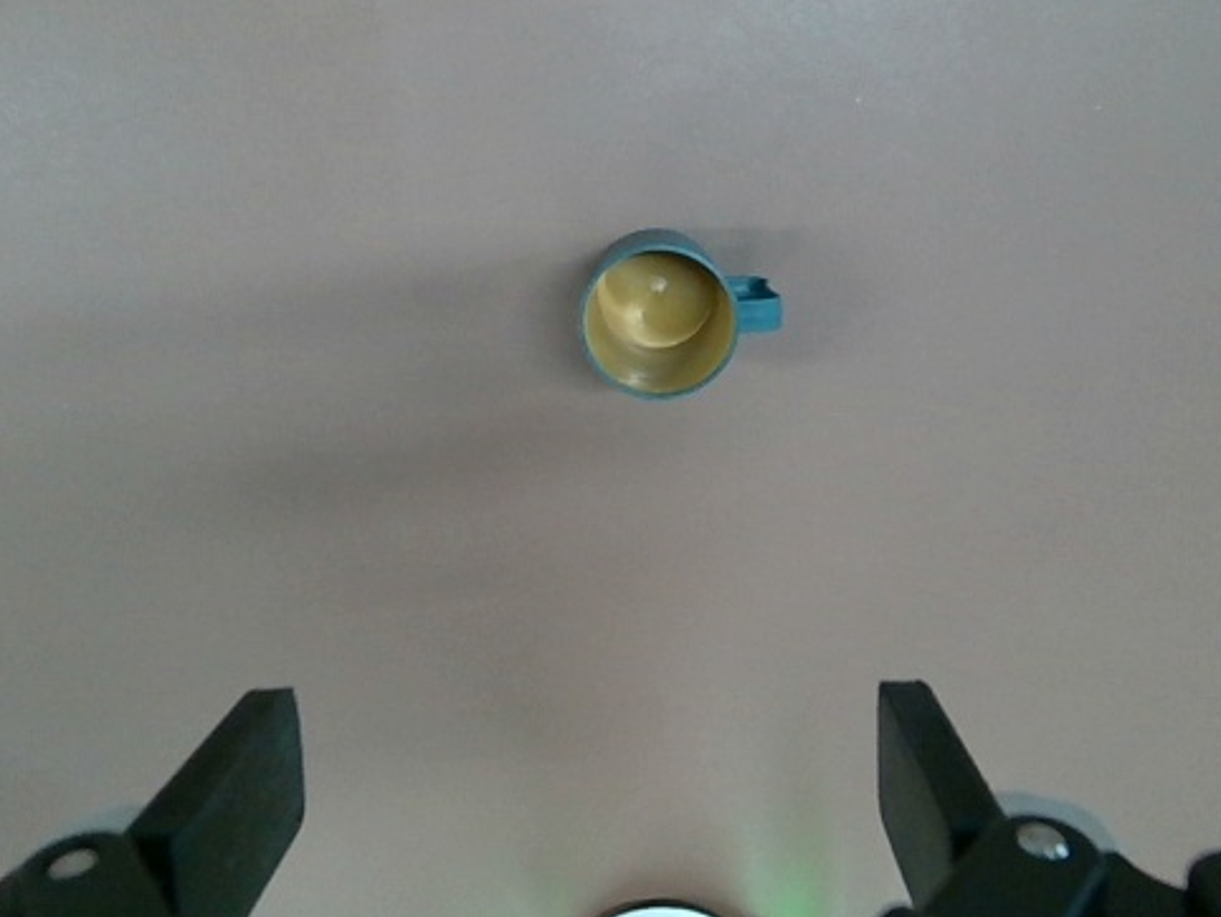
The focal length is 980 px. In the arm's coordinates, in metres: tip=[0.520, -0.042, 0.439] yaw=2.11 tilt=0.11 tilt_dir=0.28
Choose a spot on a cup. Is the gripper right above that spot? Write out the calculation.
Cup: at (662, 315)
Going straight down, the gripper lands at: (649, 286)
Gap right in the image ≈ 0.008 m
Gap up in the image ≈ -0.018 m
Image right, in the arm's axes = (cos(yaw), sin(yaw)) = (cos(2.11), sin(2.11)) = (-0.513, 0.858)
Image up, in the arm's axes = (-sin(yaw), cos(yaw)) = (-0.858, -0.513)
Move = gap right × image right + gap up × image up = 0.008 × (-0.513, 0.858) + (-0.018) × (-0.858, -0.513) = (0.011, 0.016) m
Goal = tip + move = (0.520, -0.042) + (0.011, 0.016) = (0.531, -0.026) m
Distance to move = √(0.011² + 0.016²) = 0.019 m
Lined up (within 0.02 m)? 0.019 < 0.02, so yes
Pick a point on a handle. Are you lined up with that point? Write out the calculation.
Handle: at (758, 302)
Going straight down, the gripper lands at: (649, 286)
Gap right in the image ≈ 0.060 m
Gap up in the image ≈ 0.003 m
Image right, in the arm's axes = (cos(yaw), sin(yaw)) = (cos(2.11), sin(2.11)) = (-0.513, 0.858)
Image up, in the arm's axes = (-sin(yaw), cos(yaw)) = (-0.858, -0.513)
Move = gap right × image right + gap up × image up = 0.060 × (-0.513, 0.858) + 0.003 × (-0.858, -0.513) = (-0.033, 0.050) m
Goal = tip + move = (0.520, -0.042) + (-0.033, 0.050) = (0.487, 0.008) m
Distance to move = √((-0.033)² + 0.050²) = 0.060 m
Lined up (within 0.02 m)? 0.060 ≥ 0.02, so no
